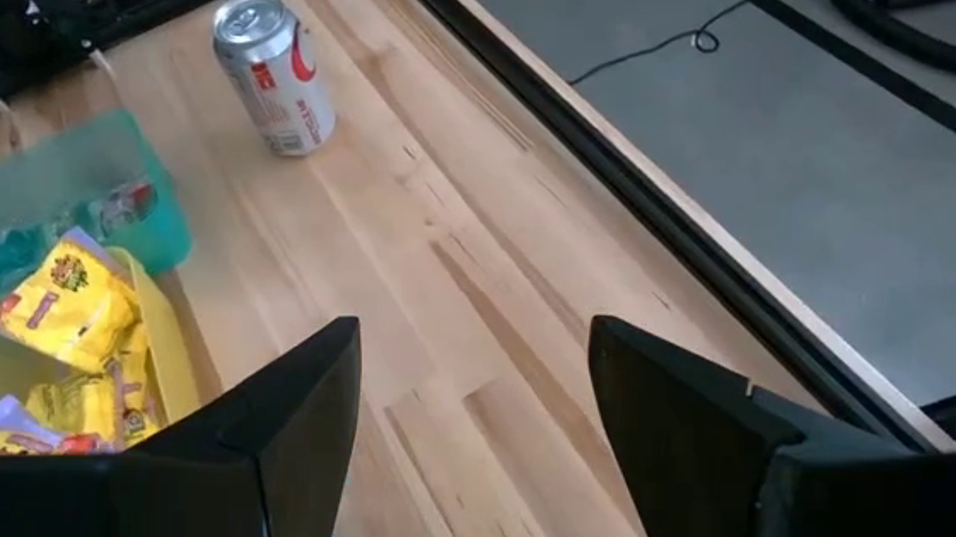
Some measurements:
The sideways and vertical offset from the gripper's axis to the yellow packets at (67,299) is 0.24 metres left and 0.10 metres down.
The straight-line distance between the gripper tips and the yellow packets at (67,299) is 0.34 metres.
